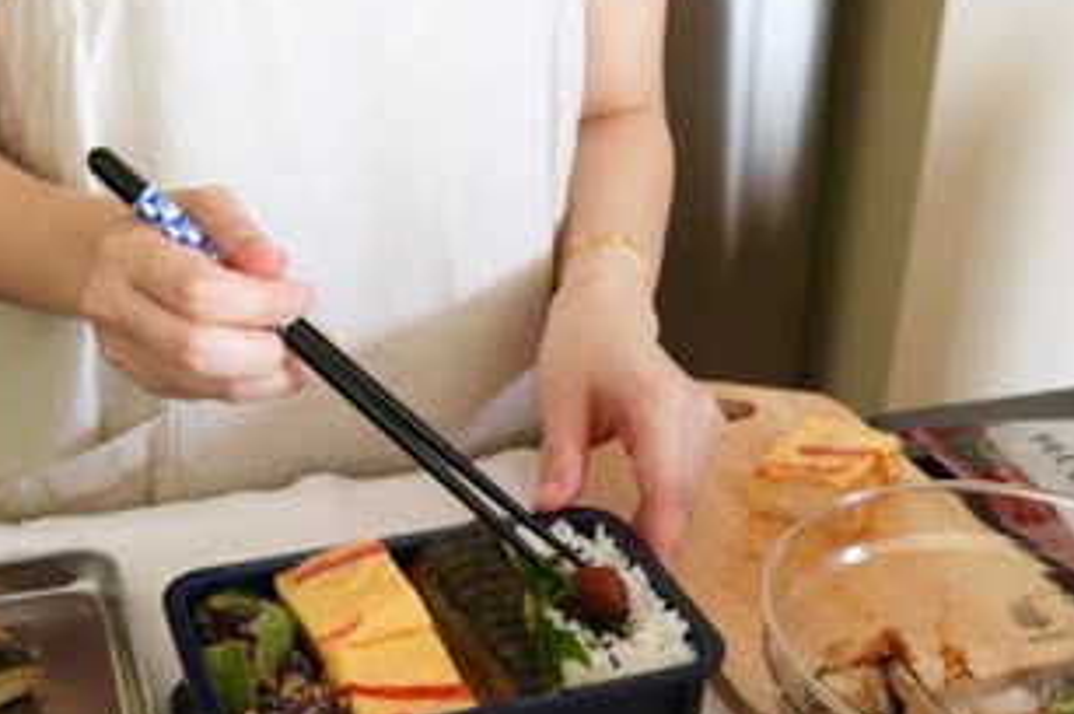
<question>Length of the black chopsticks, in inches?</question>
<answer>8.8</answer>
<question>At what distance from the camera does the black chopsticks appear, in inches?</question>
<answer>34.4</answer>
